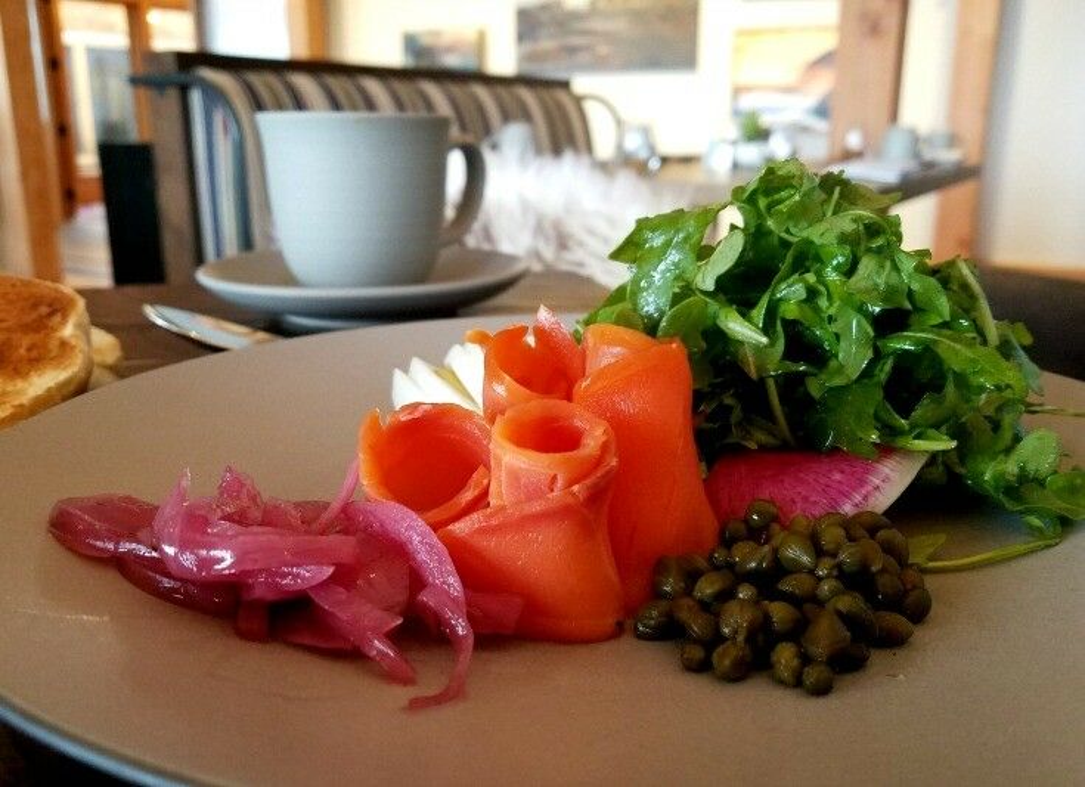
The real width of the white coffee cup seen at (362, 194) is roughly 9 cm.
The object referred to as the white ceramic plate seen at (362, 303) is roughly 14 cm long.
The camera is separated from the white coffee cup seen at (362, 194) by 62 cm.
